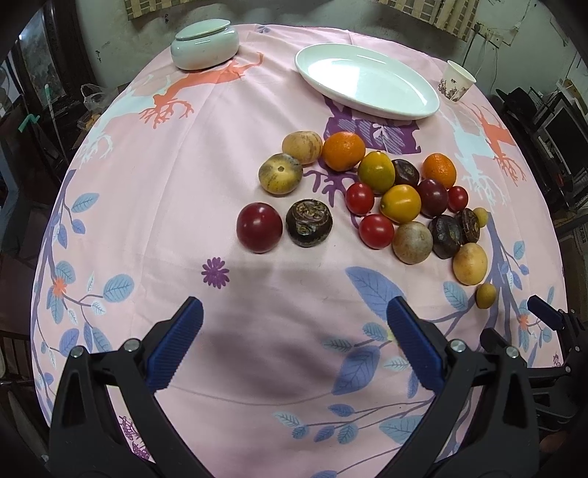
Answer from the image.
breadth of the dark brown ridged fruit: 40 mm
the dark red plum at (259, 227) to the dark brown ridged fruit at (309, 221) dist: 43 mm
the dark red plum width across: 37 mm
